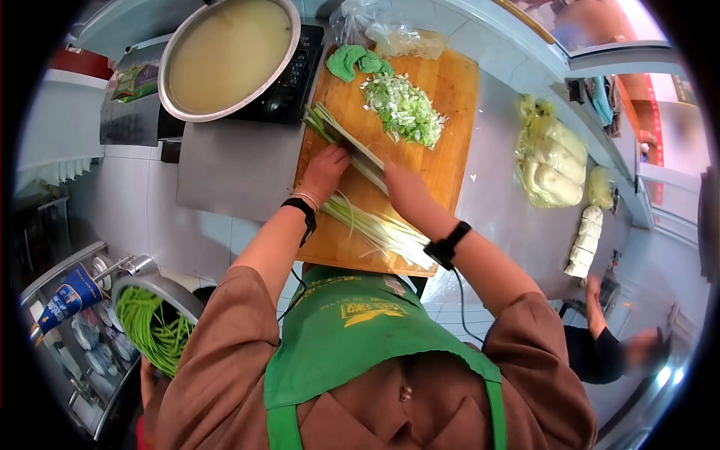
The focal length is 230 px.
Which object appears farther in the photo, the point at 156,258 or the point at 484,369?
the point at 156,258

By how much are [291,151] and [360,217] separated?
266mm

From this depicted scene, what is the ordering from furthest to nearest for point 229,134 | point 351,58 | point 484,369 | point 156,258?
point 156,258, point 229,134, point 351,58, point 484,369

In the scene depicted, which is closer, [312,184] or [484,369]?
[484,369]

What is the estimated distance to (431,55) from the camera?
47.2cm

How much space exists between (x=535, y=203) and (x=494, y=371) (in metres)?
0.76

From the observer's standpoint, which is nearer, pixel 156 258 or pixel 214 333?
pixel 214 333

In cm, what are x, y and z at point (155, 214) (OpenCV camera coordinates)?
(-145.1, -7.8, 109.7)

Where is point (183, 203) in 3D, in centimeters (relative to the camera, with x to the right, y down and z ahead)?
(-53.9, -6.5, 52.8)

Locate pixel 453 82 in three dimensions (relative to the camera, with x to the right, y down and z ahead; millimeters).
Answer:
(246, -398, 518)

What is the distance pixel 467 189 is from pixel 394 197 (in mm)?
372

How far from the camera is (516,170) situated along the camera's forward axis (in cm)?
65.5

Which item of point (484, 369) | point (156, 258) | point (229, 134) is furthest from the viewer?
point (156, 258)

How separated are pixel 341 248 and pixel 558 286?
1207mm

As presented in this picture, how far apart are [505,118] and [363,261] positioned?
0.77 metres

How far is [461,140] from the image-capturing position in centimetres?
56.2

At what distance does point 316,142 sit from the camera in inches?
20.07

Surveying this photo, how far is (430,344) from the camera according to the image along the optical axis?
17.4cm

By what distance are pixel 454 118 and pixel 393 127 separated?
0.18 meters

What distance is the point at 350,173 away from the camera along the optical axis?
1.767ft

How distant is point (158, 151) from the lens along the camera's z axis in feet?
3.34

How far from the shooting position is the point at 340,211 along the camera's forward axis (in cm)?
55.2

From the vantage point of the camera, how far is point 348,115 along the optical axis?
1.665 feet
